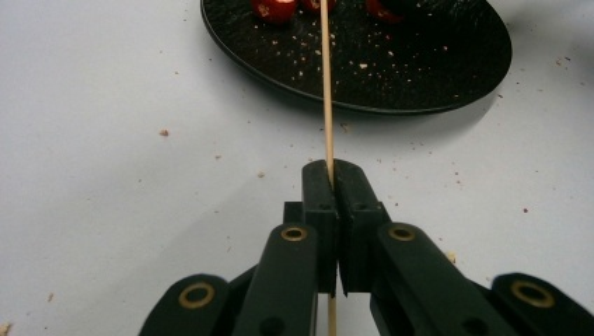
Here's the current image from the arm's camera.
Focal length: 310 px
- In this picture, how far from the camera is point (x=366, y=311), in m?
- 0.120m
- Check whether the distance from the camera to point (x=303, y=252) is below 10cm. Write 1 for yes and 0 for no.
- 1
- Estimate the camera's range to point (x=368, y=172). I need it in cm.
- 15.8cm
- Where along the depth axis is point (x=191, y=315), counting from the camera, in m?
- 0.052m
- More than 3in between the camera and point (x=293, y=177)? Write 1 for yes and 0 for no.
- 1
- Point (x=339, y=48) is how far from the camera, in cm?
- 20.0cm
